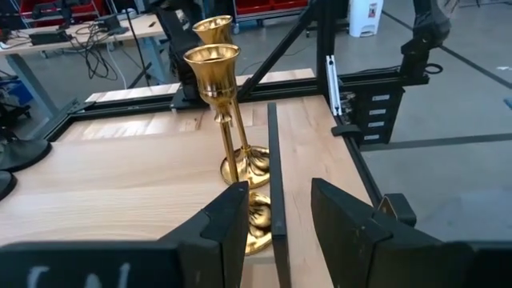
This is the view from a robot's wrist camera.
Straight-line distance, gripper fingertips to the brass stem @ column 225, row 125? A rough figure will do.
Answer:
About 0.08 m.
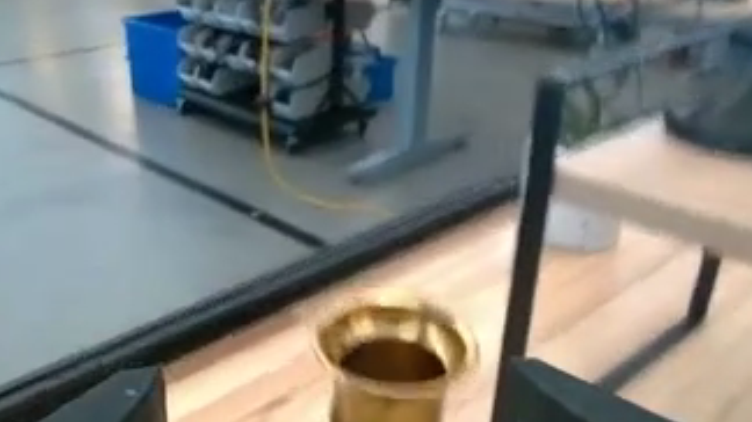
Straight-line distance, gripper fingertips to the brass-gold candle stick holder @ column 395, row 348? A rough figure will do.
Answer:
About 0.05 m.
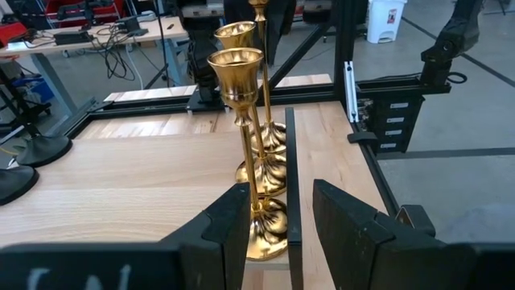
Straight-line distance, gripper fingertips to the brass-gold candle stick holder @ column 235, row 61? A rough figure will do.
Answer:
About 0.08 m.
